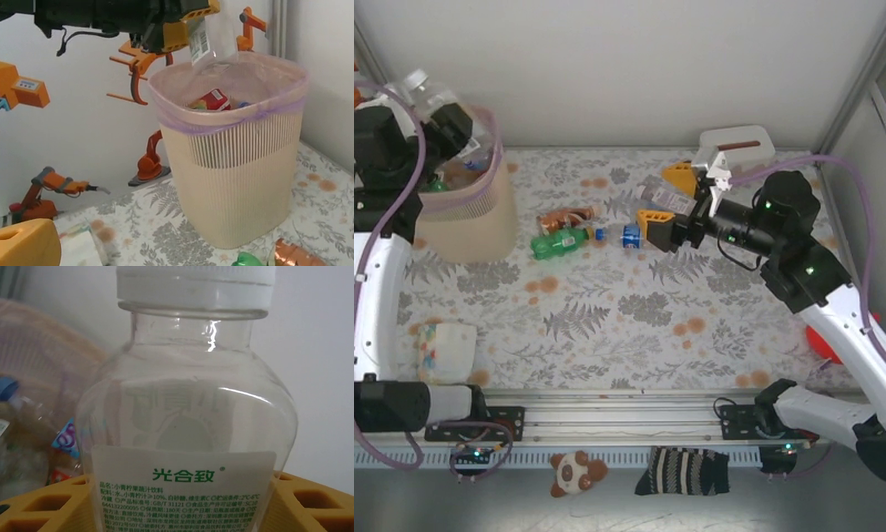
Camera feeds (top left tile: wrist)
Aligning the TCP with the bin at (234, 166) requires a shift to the right.
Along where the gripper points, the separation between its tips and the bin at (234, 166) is 0.36 m.
